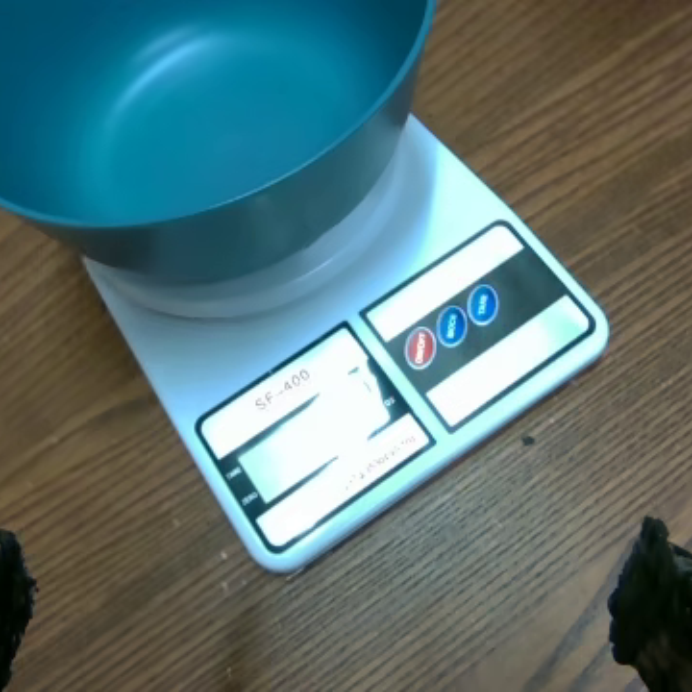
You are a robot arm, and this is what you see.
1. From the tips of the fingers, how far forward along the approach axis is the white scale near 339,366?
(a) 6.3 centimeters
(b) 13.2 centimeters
b
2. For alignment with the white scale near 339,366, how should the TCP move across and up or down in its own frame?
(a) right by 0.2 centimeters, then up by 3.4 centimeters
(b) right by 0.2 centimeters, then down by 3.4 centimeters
b
